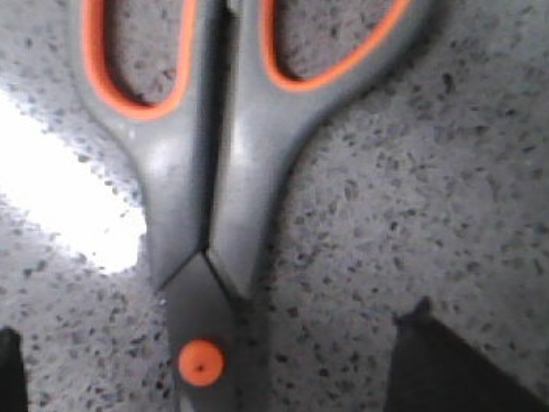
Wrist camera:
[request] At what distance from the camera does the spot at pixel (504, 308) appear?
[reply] 17.6 centimeters
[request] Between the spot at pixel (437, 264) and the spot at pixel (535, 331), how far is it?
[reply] 2.6 centimeters
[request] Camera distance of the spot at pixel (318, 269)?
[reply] 17.6 centimeters
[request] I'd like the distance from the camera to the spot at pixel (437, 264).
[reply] 17.6 centimeters
